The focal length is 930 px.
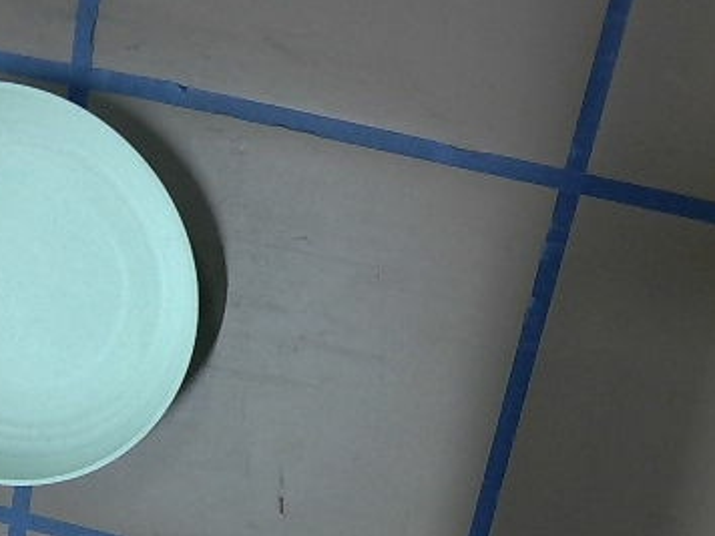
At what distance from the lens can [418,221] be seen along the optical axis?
1.470ft

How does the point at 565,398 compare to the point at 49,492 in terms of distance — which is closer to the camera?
the point at 565,398

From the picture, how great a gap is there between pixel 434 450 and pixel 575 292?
106mm

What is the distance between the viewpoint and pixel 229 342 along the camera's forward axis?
469 mm

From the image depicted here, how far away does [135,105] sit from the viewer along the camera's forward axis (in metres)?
0.456

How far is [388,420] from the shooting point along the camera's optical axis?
0.465m

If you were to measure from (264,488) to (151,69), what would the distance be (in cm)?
21.8

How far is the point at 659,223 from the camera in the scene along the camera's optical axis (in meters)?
0.435

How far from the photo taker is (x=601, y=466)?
456 mm

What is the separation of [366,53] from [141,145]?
119 mm

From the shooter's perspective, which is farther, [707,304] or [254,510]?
[254,510]

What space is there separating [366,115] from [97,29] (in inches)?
5.36

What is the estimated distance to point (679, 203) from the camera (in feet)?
1.419

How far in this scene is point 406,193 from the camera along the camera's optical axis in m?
0.447

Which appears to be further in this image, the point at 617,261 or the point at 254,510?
the point at 254,510

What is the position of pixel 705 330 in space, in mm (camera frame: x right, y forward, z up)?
(166, 440, -30)

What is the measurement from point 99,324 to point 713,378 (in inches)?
11.99

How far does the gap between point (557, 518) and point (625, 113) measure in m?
0.202

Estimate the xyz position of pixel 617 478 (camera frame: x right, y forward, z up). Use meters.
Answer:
(0.129, 0.456, -0.105)

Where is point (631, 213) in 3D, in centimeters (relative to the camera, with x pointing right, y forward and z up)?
(12.8, 43.6, 2.5)

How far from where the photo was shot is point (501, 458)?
18.19 inches
